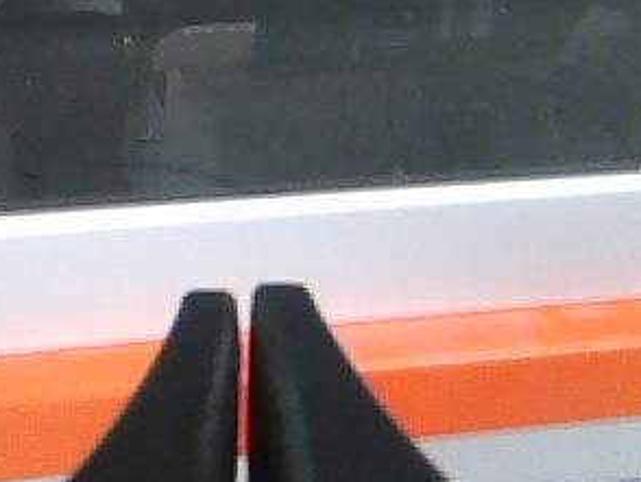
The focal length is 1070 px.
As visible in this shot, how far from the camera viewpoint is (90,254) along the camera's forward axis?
0.28 metres

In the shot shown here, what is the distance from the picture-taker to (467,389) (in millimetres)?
293

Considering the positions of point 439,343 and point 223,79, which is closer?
point 439,343

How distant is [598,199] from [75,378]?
147 millimetres

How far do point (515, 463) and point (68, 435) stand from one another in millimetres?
132

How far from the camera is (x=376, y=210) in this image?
287mm

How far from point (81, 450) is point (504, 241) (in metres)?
0.12

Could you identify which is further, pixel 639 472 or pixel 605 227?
pixel 639 472

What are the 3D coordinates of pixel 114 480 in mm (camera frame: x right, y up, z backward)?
(-15, -17, -81)

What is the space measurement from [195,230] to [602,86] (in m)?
0.52

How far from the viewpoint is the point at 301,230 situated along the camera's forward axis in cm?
28.5

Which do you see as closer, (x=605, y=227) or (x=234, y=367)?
(x=234, y=367)

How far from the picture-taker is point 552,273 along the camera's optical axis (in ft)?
1.01

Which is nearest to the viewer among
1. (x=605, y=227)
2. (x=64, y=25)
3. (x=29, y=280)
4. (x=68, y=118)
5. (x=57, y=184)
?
(x=29, y=280)

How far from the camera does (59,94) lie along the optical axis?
71.1 cm

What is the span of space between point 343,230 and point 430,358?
0.04 meters

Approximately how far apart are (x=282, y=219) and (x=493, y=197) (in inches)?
2.26

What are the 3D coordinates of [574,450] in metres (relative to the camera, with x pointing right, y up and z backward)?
(0.073, -0.059, -0.331)

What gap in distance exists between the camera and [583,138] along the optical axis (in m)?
0.66

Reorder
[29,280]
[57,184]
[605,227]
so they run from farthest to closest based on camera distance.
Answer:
[57,184], [605,227], [29,280]

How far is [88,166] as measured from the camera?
60.4 centimetres

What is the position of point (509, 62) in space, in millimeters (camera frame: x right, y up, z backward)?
(137, 130, -780)

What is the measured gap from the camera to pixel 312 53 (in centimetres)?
79.7
